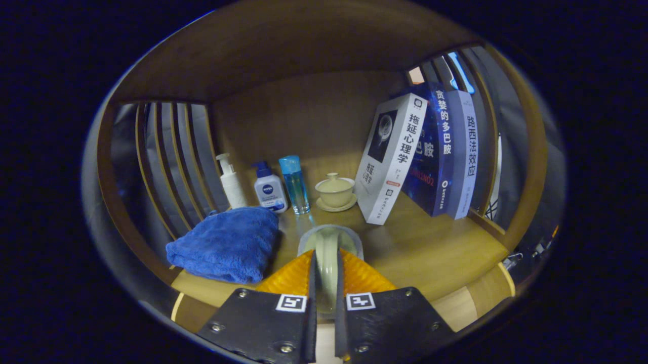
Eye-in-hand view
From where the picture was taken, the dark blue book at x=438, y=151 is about 212 mm away.
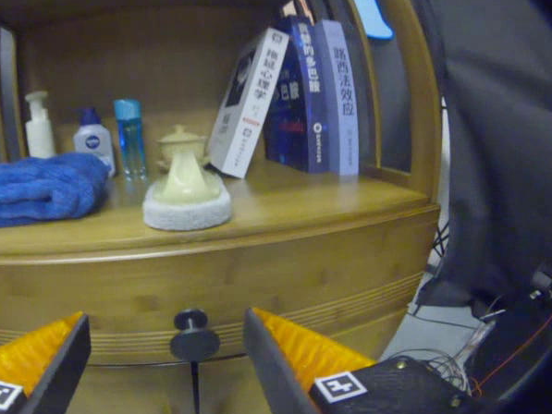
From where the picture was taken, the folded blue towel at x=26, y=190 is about 202 mm away.
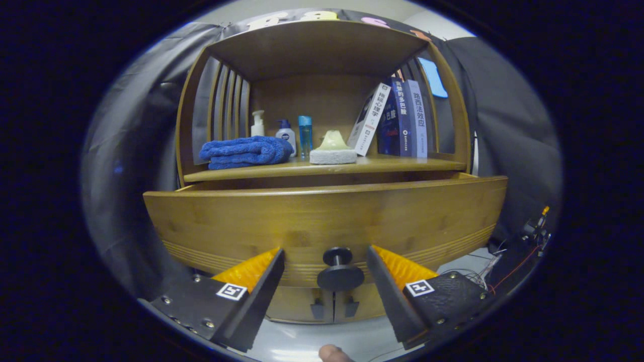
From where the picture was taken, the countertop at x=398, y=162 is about 246 mm away.
